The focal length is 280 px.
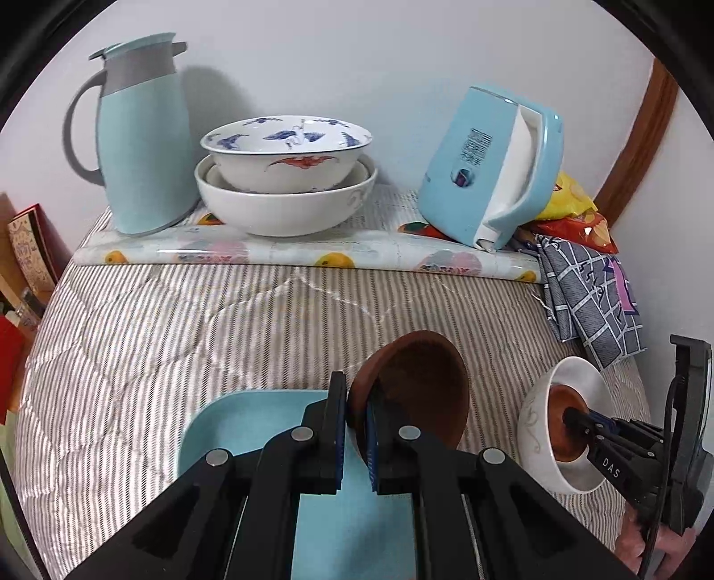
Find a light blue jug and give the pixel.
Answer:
[139,138]

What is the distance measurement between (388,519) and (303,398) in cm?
10.2

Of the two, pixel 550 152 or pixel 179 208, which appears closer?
pixel 550 152

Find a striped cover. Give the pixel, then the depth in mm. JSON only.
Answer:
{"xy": [179, 321], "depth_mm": 210}

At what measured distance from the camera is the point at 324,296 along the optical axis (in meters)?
0.25

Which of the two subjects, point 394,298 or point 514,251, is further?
point 514,251

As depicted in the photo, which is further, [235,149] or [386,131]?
[386,131]

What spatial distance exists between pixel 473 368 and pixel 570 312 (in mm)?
169

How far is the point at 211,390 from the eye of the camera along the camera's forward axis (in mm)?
184

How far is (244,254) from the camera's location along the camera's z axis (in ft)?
0.80

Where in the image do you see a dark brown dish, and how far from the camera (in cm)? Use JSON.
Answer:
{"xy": [417, 387], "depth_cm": 13.3}

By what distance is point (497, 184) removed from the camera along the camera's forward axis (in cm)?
25.1

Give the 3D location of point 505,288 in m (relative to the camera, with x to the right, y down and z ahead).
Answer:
(0.192, -0.028, 0.307)

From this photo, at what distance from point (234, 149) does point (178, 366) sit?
25.0 cm

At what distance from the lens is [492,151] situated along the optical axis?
0.23m

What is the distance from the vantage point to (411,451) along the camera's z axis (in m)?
0.07

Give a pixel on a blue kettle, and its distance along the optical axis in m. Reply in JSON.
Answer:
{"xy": [490, 165], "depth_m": 0.242}

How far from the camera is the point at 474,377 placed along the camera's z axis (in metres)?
0.23

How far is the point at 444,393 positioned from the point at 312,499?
0.356 ft

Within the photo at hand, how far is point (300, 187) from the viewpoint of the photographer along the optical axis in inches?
8.57

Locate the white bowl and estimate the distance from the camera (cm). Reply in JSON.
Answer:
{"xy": [539, 423], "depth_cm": 15.2}

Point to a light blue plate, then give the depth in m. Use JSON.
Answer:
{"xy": [251, 423], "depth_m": 0.158}

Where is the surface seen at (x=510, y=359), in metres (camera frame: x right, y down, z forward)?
(0.163, 0.051, 0.247)
